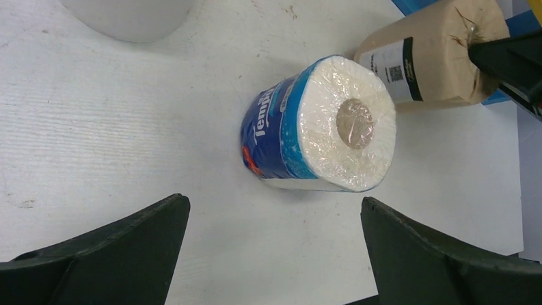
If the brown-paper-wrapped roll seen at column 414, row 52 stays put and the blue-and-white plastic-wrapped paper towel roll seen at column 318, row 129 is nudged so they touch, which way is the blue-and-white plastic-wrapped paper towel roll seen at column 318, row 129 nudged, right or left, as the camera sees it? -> right
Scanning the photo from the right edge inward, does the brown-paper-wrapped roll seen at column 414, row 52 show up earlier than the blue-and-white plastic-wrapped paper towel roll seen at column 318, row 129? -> yes
